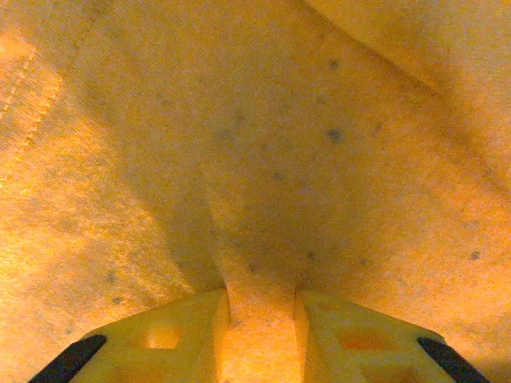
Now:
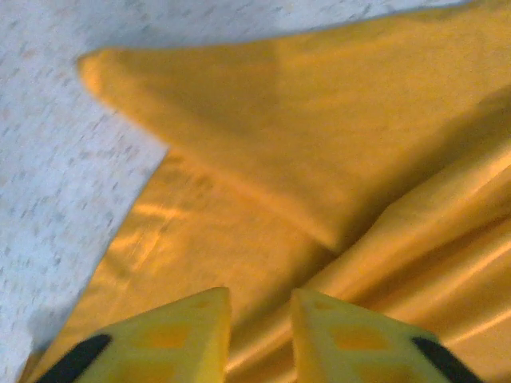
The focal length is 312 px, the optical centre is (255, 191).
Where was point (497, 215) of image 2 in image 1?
out of view
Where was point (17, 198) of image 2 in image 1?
out of view
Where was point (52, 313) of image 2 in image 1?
out of view
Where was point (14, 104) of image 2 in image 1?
out of view
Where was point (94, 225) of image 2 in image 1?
out of view
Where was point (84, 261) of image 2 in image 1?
out of view
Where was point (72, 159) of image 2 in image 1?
out of view
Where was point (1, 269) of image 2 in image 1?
out of view
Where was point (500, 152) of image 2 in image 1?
out of view
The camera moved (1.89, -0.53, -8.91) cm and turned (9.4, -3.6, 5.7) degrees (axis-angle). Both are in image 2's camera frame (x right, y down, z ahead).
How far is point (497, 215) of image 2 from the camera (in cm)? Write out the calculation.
In image 1: out of view, so can't triangulate
Depth ~ 16.3 cm
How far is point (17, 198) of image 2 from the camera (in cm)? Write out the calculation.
In image 1: out of view, so can't triangulate
Depth ~ 16.8 cm
